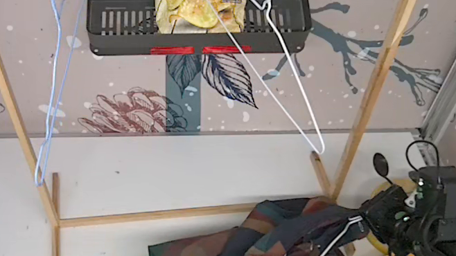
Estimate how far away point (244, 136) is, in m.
1.272
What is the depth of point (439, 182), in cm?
62.1
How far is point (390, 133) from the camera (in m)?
1.239
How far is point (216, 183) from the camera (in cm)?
114.7
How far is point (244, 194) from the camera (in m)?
1.110
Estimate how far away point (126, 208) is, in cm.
108.6
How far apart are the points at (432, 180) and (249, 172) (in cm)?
55.5
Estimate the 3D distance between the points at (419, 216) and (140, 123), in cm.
74.6
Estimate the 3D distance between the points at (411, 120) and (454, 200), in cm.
70.5
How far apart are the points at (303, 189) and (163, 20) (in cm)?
49.2
